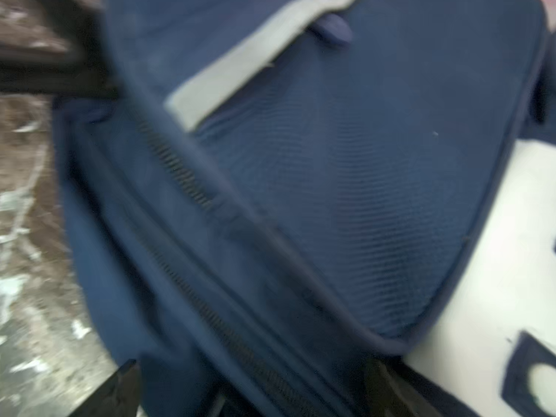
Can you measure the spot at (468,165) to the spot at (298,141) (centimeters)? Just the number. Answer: 8.5
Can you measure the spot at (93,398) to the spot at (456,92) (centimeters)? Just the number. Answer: 19.1
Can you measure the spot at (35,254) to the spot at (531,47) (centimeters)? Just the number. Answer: 33.2
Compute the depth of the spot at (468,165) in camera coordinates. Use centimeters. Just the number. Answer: 12.3
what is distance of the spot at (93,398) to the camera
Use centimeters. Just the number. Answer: 6.4
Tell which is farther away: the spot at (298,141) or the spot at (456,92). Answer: spot at (456,92)
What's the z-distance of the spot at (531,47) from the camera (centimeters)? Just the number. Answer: 17.2
